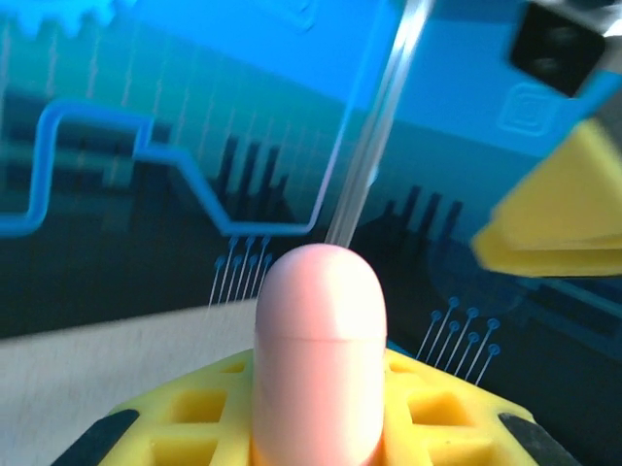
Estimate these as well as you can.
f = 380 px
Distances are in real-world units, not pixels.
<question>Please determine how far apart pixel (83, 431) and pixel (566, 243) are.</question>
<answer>around 443mm</answer>
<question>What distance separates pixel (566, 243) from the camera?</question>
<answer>around 107mm</answer>
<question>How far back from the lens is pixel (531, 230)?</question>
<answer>around 114mm</answer>
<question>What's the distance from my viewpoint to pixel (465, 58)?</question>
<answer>around 663mm</answer>
